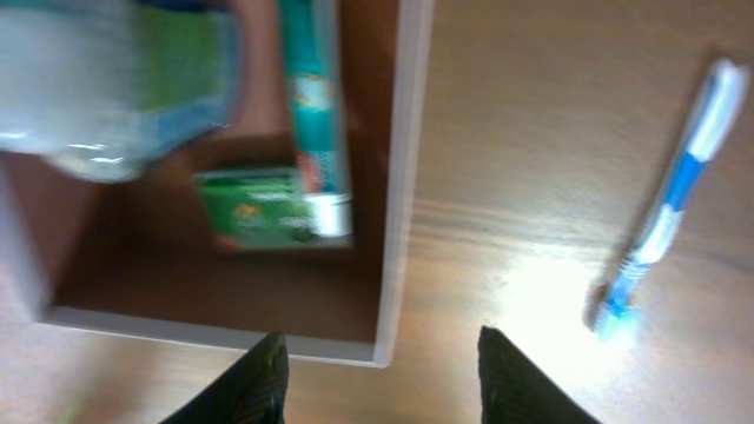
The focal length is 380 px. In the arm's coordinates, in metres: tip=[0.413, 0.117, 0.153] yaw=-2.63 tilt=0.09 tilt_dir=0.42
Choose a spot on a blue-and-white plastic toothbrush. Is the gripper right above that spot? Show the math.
Blue-and-white plastic toothbrush: at (721, 95)
Spot straight below the gripper: (399, 163)
Offset right in the picture ≈ 0.170 m
Offset up in the picture ≈ 0.045 m
Picture right, in the arm's axes = (cos(yaw), sin(yaw)) = (cos(-2.63), sin(-2.63)) = (-0.872, -0.490)
Picture up, in the arm's axes = (-sin(yaw), cos(yaw)) = (0.490, -0.872)
Move = offset right · picture right + offset up · picture up = 0.170 · (-0.872, -0.490) + 0.045 · (0.490, -0.872) = (-0.126, -0.123) m
Goal = tip + move = (0.413, 0.117) + (-0.126, -0.123) = (0.287, -0.006) m
Distance to move = √((-0.126)² + (-0.123)²) = 0.176 m
Lined up (within 0.02 m)? 0.176 ≥ 0.02, so no
